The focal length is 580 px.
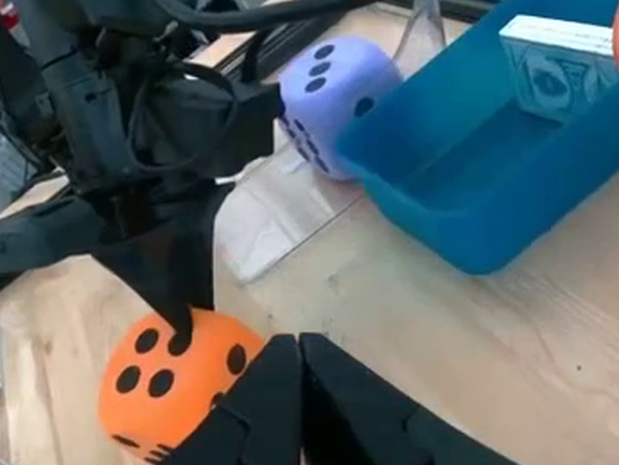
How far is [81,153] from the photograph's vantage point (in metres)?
0.266

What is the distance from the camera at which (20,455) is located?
42.3 cm

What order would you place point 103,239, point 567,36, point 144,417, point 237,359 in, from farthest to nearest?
point 567,36 → point 237,359 → point 144,417 → point 103,239

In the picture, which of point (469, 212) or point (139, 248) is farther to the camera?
point (469, 212)

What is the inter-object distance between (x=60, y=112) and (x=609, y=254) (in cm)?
29.6

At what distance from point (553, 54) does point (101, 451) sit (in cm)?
39.4

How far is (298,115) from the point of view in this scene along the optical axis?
0.428m

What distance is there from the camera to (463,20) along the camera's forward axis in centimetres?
54.7

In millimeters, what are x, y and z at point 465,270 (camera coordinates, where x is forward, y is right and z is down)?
(360, 92, 23)

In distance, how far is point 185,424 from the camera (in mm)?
285

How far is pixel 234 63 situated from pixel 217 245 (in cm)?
28.4

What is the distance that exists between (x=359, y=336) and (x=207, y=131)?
17.0cm

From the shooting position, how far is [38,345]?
510 millimetres

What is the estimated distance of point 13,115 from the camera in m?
0.547

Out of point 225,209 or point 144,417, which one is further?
point 225,209

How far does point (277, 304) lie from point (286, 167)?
15.4 cm

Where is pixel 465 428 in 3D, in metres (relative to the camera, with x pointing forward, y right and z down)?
(0.300, 0.078, 0.099)

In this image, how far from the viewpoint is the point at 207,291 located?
0.326 meters

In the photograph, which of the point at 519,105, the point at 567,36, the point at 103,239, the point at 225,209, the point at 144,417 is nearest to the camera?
the point at 103,239

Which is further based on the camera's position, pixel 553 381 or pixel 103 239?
pixel 553 381

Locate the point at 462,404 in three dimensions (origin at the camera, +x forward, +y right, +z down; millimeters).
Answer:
(309, 78, 90)

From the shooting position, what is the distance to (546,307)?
0.327 metres

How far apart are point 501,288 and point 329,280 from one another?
0.376ft
